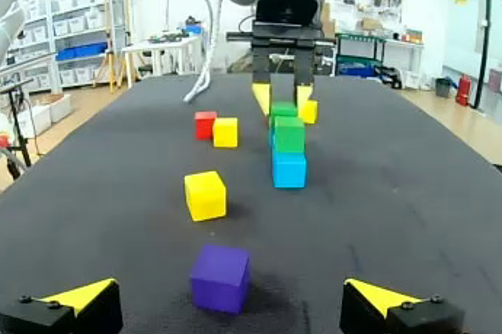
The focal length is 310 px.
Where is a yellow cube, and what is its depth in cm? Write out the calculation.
Location: (205, 190)
Edge pixels: (202, 172), (209, 218)
Span in the image = √((209 − 202)² + (218 − 172)²) = 47 px
Real span ≈ 4.1 cm
Distance from the camera = focal length × real span ÷ span in the image = 310 × 4.1 ÷ 47 = 27.0 cm
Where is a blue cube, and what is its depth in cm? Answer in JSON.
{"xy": [288, 166], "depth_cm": 29.9}
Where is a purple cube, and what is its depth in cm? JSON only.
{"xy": [221, 267], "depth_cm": 17.5}
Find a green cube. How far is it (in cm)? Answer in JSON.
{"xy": [288, 128], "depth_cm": 30.0}
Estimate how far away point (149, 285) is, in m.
0.20
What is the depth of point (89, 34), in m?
3.97
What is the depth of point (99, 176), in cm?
33.3
